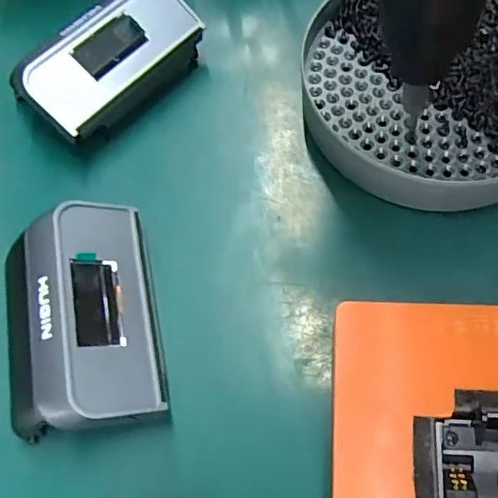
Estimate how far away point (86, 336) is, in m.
0.153
